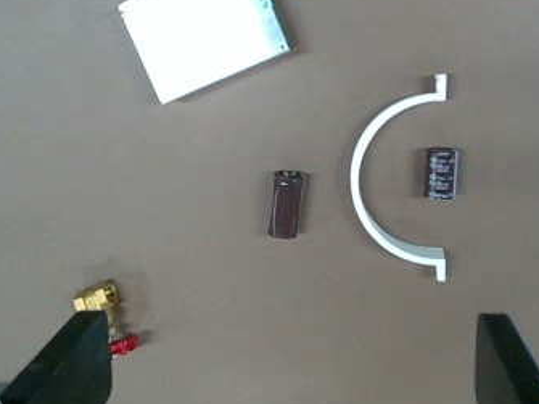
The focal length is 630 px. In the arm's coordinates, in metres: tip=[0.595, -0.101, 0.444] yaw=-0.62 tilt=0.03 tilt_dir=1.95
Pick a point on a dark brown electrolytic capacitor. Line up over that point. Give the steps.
Dark brown electrolytic capacitor: pixel (288, 184)
Spot straight below the gripper: (333, 141)
Error right in the picture: about -0.044 m
Error up in the picture: about -0.039 m
Picture right, in the arm's axes = (cos(yaw), sin(yaw)) = (cos(-0.62), sin(-0.62)) = (0.814, -0.581)
Picture up, in the arm's axes = (-sin(yaw), cos(yaw)) = (0.581, 0.814)
Move = error right * picture right + error up * picture up = -0.044 * (0.814, -0.581) + (-0.039) * (0.581, 0.814) = (-0.058, -0.006) m
Goal = tip + move = (0.595, -0.101) + (-0.058, -0.006) = (0.537, -0.107) m
Distance to move = sqrt((-0.058)^2 + (-0.006)^2) = 0.058 m
Lined up already (within 0.02 m)? 0.058 >= 0.02, so no
